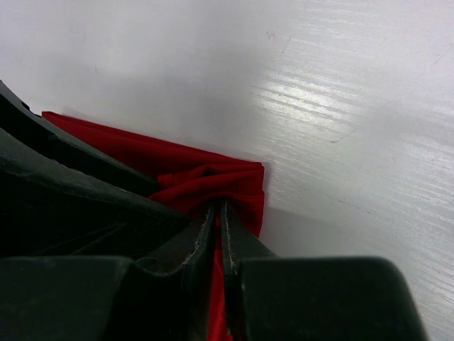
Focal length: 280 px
sensor-to-napkin at x=212, y=178 distance: 14.5 cm
farther object (the spot at x=404, y=70 | the spot at x=256, y=140): The spot at x=256, y=140
lens-to-spot at x=406, y=120 distance: 11.3 cm
depth offset the spot at x=171, y=68 relative to the spot at x=105, y=157: 2.7 cm
the spot at x=290, y=98 distance from lens: 13.3 cm
the spot at x=277, y=131 z-depth: 13.8 cm
the spot at x=290, y=98 → the napkin at x=212, y=178 length: 5.5 cm
